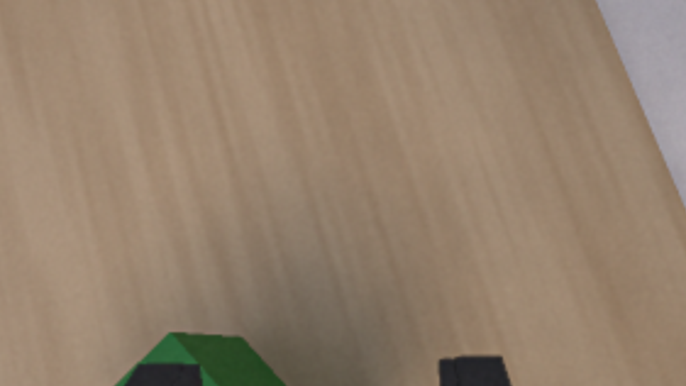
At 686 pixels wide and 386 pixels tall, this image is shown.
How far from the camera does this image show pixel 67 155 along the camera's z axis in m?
0.181

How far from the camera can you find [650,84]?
166 mm

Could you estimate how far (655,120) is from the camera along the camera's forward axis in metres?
0.164

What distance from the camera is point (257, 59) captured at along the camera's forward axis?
17.9 centimetres

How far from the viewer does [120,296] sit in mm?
171
